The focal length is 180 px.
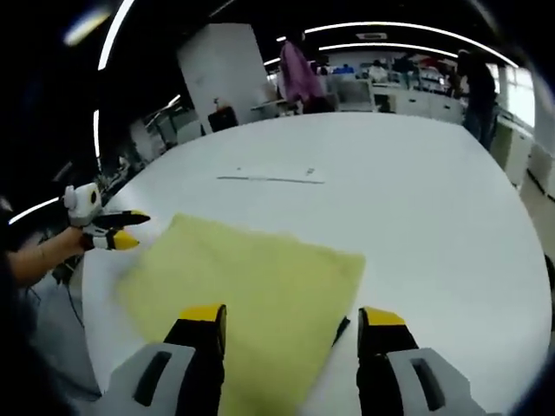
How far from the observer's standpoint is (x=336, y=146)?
0.40 metres

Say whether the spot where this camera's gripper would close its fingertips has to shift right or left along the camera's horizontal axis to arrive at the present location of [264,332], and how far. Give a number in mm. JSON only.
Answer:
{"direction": "left", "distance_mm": 32}

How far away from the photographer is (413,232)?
176 mm

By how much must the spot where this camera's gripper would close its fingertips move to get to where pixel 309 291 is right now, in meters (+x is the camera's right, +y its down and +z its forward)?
(0.008, 0.009, 0.035)

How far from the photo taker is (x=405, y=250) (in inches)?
6.46

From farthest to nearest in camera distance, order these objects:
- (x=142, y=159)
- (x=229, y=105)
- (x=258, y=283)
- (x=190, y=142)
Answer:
(x=142, y=159) → (x=229, y=105) → (x=190, y=142) → (x=258, y=283)

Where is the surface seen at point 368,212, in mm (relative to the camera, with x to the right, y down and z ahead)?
(103, -13, 218)

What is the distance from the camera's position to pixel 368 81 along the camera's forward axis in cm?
134.7

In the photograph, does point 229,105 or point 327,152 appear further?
point 229,105

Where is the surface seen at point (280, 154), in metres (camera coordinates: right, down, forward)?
(-0.019, -0.170, 0.437)

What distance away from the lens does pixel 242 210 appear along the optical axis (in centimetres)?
29.6

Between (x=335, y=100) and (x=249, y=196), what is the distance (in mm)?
2044

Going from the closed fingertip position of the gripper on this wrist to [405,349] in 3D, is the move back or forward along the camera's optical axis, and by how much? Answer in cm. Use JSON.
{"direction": "back", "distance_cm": 7.7}

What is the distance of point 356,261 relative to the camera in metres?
0.17

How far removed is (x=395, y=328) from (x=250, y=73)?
11.477 feet

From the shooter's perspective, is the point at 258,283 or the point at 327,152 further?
the point at 327,152

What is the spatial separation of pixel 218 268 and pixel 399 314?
8.04 inches

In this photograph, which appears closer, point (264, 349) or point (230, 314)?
point (264, 349)

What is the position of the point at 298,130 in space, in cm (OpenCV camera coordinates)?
(3.7, -31.6, 57.1)

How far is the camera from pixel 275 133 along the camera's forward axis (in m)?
0.62

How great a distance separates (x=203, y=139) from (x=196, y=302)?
48.81 inches

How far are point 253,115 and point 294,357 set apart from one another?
3057 millimetres

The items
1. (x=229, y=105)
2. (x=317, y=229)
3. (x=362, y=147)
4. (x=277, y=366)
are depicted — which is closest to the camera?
(x=277, y=366)

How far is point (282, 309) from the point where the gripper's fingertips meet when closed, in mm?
41

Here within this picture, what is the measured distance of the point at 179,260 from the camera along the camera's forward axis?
0.24 m

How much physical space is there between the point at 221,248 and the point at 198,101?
133.90 inches

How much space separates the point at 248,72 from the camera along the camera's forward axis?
2278mm
